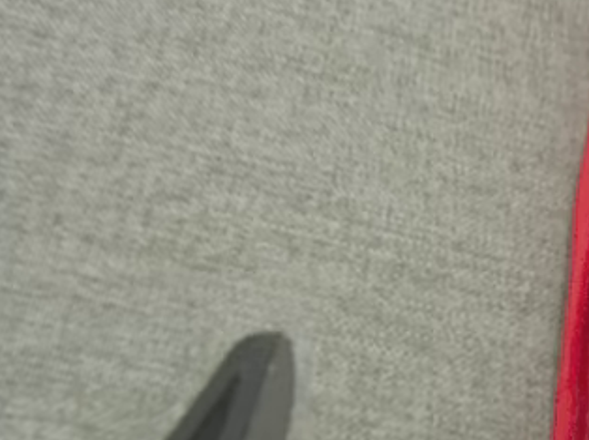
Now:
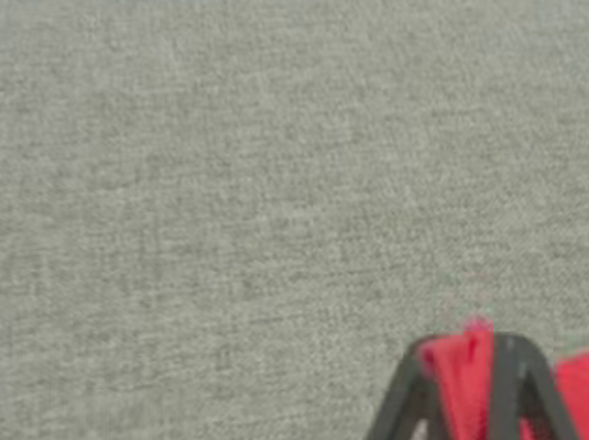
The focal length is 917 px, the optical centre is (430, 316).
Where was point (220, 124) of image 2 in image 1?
out of view
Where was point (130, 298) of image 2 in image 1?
out of view
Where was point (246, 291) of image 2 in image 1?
out of view
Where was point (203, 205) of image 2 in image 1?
out of view
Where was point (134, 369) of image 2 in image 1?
out of view
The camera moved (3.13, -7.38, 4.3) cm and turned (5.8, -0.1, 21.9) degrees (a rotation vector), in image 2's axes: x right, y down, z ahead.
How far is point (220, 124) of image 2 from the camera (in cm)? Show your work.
Match in image 1: out of view, so can't triangulate
Estimated depth ≈ 18.5 cm
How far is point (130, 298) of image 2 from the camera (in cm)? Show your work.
Match in image 1: out of view, so can't triangulate
Estimated depth ≈ 15.4 cm
